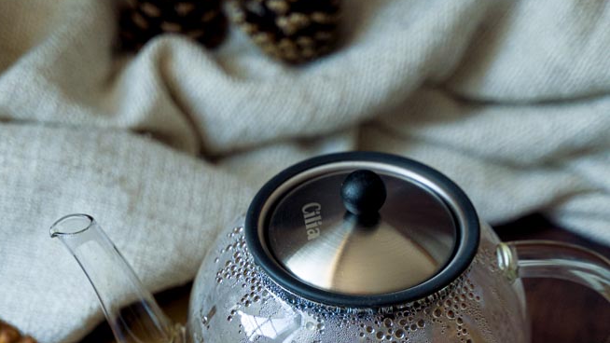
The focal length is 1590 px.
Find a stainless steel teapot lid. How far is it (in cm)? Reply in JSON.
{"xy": [363, 229], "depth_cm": 55.2}
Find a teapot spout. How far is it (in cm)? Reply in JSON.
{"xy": [131, 310], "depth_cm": 63.9}
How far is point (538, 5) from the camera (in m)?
0.697
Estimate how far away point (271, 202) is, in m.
0.573
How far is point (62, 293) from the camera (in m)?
0.671
